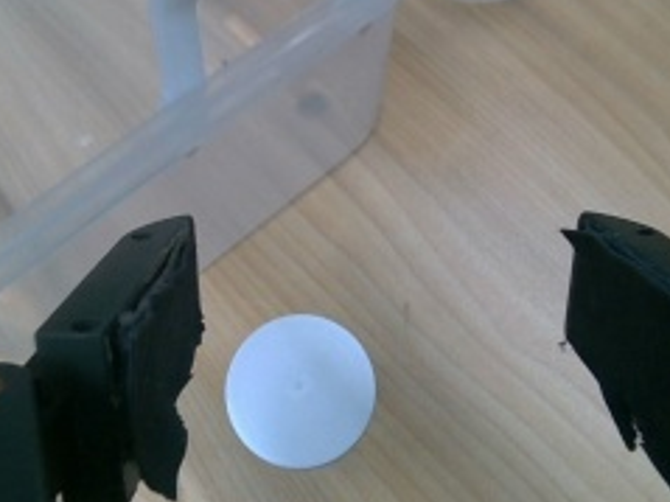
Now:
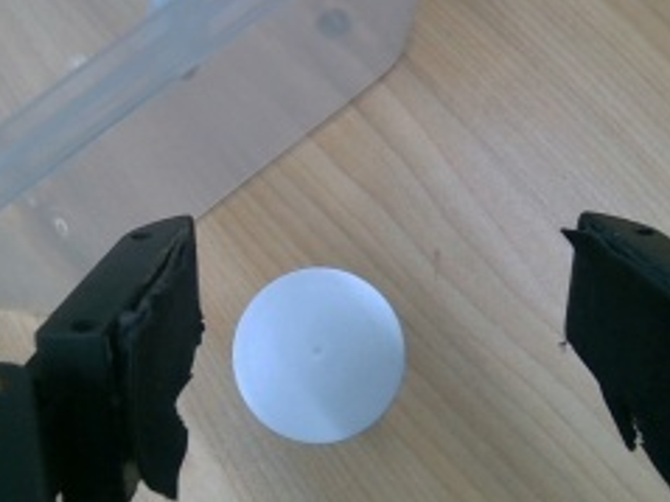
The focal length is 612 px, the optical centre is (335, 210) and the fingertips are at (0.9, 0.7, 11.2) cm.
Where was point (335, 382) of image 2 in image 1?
[315, 412]
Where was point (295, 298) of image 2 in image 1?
[279, 342]
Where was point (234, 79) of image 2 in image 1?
[227, 156]
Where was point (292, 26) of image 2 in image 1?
[279, 110]
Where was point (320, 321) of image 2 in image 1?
[302, 360]
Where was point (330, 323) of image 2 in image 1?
[310, 362]
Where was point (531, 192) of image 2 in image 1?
[488, 249]
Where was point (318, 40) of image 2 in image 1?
[300, 120]
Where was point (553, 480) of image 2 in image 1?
out of view
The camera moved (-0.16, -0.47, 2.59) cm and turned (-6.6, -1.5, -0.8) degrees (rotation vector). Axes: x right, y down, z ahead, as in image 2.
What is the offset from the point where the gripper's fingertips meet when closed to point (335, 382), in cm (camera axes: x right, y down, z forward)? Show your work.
Same point in image 1: (315, 412)
Lens distortion: small
Corrected for the turn = (315, 412) rotated by (6.6, 1.5, 0.8) degrees = (329, 336)
Disparity in y = 336 − 382 = -46 px
Pixels from centre = 336 − 210 = 126 px
Depth = (focal length × move down − pixels from centre × move ahead) / disparity = (612 × (-0.47) − 126 × 2.59) / (-46) = (-287.64 − 326.34) / (-46) = -613.98 / (-46) = 13.3 cm
Right of the camera = (x − centre x) × depth / focal length = (335 − 335) × 13.3 / 612 = 0.0 cm
Down from the camera = (y − centre y) × depth / focal length = (382 − 210) × 13.3 / 612 = 3.7 cm
Offset = (right, down, depth) − fingertips = (0.0, 3.7, 13.3) − (0.9, 0.7, 11.2) = (-0.9, 3.0, 2.1) cm
Between the fingers? no
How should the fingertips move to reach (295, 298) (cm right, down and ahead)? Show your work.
Same point in image 1: (279, 342)
Lens distortion: small
Corrected for the turn = (279, 342) rotated by (6.6, 1.5, 0.8) degrees = (295, 269)
Disparity in y = 269 − 298 = -29 px
Pixels from centre = 269 − 210 = 59 px
Depth = (focal length × move down − pixels from centre × move ahead) / disparity = (612 × (-0.47) − 59 × 2.59) / (-29) = (-287.64 − 152.81) / (-29) = -440.45 / (-29) = 15.2 cm
Right of the camera = (x − centre x) × depth / focal length = (295 − 335) × 15.2 / 612 = -1.0 cm
Down from the camera = (y − centre y) × depth / focal length = (298 − 210) × 15.2 / 612 = 2.2 cm
Offset = (right, down, depth) − fingertips = (-1.0, 2.2, 15.2) − (0.9, 0.7, 11.2) = (-1.9, 1.5, 4.0) cm
Between the fingers? no
